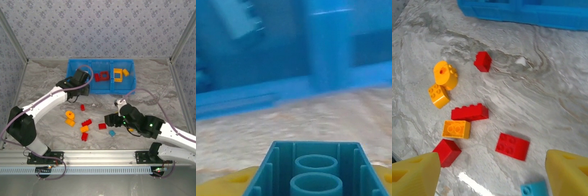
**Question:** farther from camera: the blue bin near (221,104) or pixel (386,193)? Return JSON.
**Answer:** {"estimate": "blue bin near (221,104)"}

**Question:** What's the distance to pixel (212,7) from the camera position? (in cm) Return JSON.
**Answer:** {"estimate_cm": 26.4}

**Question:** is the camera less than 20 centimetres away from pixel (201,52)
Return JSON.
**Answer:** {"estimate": false}

